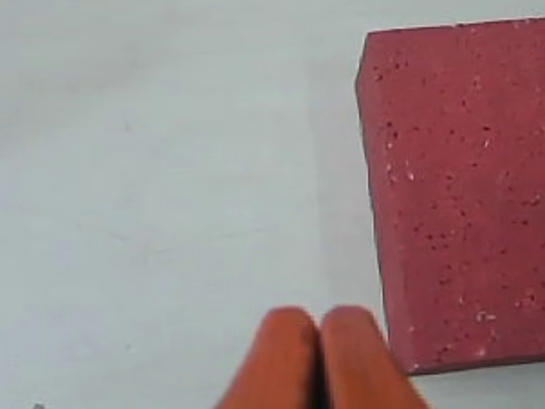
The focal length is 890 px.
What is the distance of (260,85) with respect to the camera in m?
0.36

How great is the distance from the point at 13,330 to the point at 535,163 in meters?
0.20

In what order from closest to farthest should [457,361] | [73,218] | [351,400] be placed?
[351,400] < [457,361] < [73,218]

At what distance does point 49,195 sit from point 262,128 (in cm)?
8.6

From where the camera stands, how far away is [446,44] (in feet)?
1.03

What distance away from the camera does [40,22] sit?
1.203ft

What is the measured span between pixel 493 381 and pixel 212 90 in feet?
0.51

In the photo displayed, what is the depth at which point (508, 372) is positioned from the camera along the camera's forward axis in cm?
33.2

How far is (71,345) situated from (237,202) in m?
0.08

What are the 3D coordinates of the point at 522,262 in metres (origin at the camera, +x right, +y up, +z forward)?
(0.082, -0.019, 0.293)

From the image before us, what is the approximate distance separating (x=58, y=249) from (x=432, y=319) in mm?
144

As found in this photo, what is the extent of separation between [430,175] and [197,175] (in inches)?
3.83

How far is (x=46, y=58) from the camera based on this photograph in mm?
362

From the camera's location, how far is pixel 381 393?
9.3 centimetres

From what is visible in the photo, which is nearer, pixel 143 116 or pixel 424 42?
pixel 424 42

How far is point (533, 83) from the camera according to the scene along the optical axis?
0.31 meters

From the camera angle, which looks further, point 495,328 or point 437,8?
point 437,8

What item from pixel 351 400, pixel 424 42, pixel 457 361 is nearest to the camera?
pixel 351 400

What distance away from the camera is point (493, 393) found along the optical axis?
0.33 metres

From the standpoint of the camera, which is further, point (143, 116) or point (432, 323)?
point (143, 116)

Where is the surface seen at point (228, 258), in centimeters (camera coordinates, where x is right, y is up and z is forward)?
(-1.7, -2.0, 34.2)

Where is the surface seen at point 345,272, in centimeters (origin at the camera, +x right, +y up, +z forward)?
(2.8, -2.6, 34.1)

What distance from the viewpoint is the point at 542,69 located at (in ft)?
1.02
